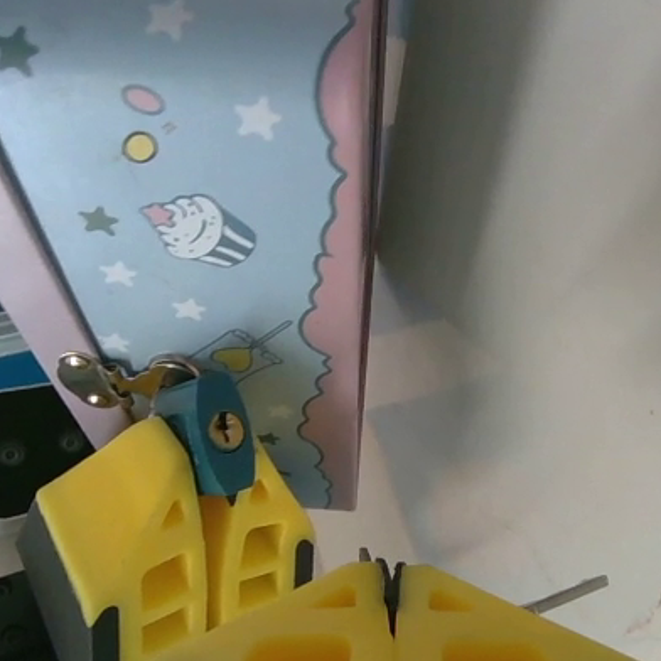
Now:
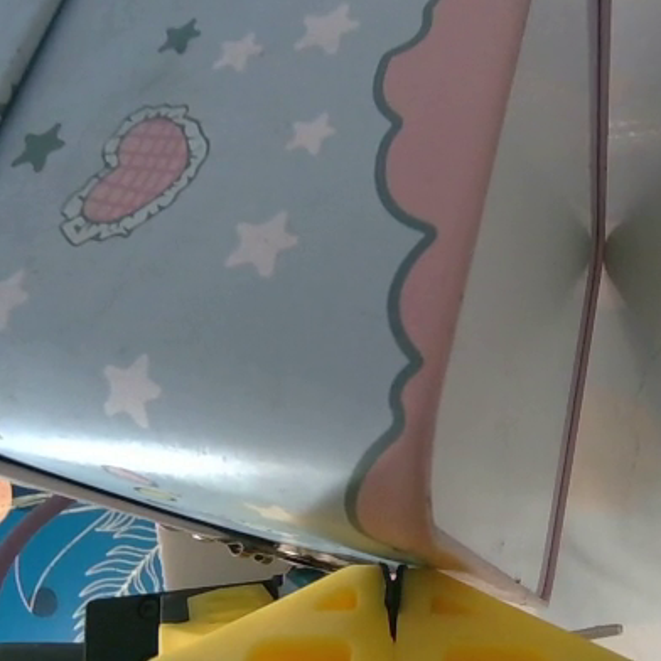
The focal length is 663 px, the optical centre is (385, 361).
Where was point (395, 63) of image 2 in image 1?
out of view
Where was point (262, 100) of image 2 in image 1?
out of view
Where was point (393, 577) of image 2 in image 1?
on the gripper
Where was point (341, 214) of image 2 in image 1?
out of view
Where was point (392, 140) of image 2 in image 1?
out of view
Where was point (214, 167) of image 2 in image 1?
out of view
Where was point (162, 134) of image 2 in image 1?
out of view
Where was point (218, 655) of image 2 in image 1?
on the gripper
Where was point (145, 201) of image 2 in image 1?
out of view
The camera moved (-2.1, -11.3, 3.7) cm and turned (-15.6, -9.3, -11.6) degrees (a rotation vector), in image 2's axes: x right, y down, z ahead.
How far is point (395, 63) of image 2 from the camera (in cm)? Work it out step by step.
Match in image 1: out of view, so can't triangulate
Depth by eye ≈ 6.4 cm
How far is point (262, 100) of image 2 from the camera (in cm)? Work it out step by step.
Match in image 1: out of view, so can't triangulate
Depth by eye ≈ 6.8 cm
